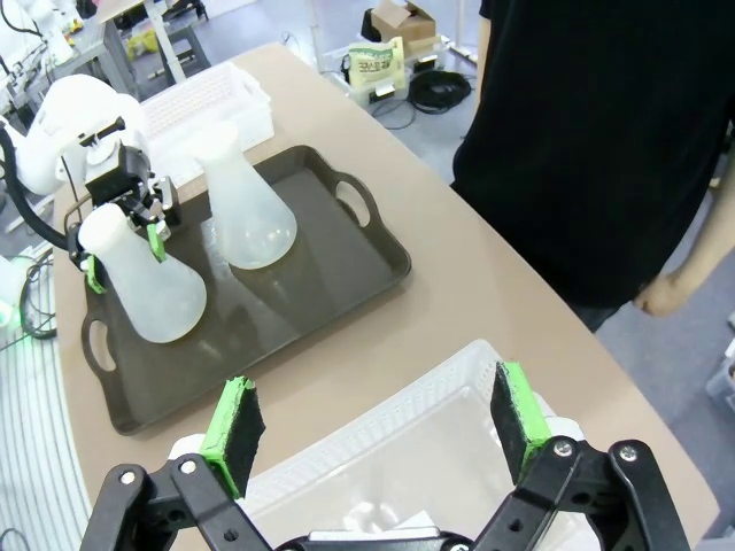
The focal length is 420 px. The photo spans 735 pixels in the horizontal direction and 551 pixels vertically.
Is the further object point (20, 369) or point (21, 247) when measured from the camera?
point (21, 247)

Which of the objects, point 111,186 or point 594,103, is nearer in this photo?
point 594,103

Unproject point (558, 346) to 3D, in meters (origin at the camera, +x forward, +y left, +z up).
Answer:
(0.413, -0.204, -0.068)

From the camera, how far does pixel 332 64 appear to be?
2179 millimetres

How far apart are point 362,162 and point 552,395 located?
40.8 centimetres

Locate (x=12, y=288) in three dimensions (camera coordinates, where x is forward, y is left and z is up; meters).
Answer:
(0.676, 0.792, -0.013)

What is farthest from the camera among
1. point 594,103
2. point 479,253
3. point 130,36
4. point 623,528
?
point 130,36

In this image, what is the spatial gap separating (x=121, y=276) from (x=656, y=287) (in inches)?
25.80

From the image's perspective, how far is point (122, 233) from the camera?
350 mm

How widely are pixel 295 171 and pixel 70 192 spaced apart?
1.604ft

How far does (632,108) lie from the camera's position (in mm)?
326

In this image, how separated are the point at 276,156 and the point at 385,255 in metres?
0.229

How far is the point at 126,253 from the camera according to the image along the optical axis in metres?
0.360

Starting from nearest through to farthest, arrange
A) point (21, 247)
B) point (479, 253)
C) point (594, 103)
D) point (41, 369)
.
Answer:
1. point (594, 103)
2. point (479, 253)
3. point (41, 369)
4. point (21, 247)

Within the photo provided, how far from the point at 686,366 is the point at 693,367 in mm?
35

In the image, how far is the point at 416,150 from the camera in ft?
5.991

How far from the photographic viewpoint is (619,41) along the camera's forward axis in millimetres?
294

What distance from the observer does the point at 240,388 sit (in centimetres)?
12.6

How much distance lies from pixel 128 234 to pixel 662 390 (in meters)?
1.559

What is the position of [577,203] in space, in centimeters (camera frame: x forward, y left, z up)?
(43.7, -24.2, 9.2)

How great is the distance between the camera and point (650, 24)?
26.1cm

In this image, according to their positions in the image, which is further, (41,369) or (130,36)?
(130,36)

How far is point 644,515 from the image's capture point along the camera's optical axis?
61 mm
